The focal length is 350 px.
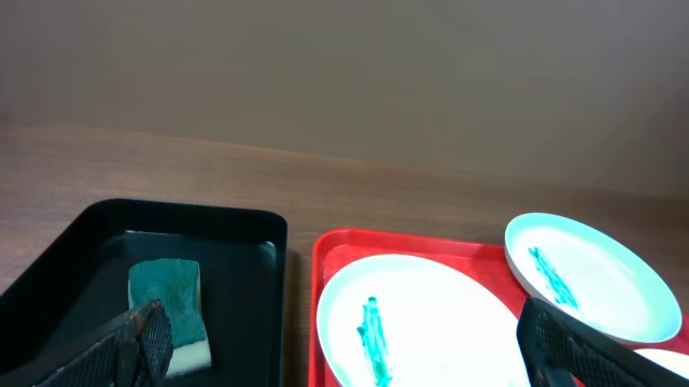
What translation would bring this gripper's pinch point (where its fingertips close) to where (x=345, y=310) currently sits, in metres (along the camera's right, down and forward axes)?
(0.001, 0.070, 0.219)

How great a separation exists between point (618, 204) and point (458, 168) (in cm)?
31.9

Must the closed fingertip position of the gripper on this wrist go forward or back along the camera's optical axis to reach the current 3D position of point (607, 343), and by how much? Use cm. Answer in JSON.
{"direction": "back", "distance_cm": 2.7}

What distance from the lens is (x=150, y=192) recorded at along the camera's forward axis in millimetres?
432

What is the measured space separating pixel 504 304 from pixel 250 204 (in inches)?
12.45

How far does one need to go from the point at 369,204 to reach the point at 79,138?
0.447 meters

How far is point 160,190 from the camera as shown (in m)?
0.441

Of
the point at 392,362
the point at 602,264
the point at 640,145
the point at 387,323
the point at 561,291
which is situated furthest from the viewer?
the point at 640,145

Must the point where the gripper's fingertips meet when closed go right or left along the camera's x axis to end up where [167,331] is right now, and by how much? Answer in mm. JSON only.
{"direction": "left", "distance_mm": 48}

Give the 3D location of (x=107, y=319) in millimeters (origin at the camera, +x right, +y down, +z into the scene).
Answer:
(-184, 97, 268)

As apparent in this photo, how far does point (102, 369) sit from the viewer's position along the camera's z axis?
2.78 inches

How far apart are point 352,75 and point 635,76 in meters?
0.491

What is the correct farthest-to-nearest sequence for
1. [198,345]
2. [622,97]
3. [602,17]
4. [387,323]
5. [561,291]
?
[622,97] → [602,17] → [561,291] → [387,323] → [198,345]

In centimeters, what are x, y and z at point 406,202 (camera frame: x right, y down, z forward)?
(9.1, 1.2, 52.4)

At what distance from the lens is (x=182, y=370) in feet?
0.773

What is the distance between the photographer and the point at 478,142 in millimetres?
636

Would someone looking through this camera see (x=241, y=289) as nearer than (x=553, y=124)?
Yes

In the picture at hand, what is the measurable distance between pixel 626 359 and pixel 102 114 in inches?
26.45

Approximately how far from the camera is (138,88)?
1.751ft

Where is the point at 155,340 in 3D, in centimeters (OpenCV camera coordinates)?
(-4.9, 3.8, 8.9)

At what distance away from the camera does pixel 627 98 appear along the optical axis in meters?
0.615

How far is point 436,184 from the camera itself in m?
0.600

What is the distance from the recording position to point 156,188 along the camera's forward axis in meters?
0.442

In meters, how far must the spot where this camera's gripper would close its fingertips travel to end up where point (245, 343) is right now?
0.210

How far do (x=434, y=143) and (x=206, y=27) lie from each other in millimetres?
411

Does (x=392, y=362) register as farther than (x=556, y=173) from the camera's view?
No

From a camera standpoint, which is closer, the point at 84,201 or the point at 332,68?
the point at 84,201
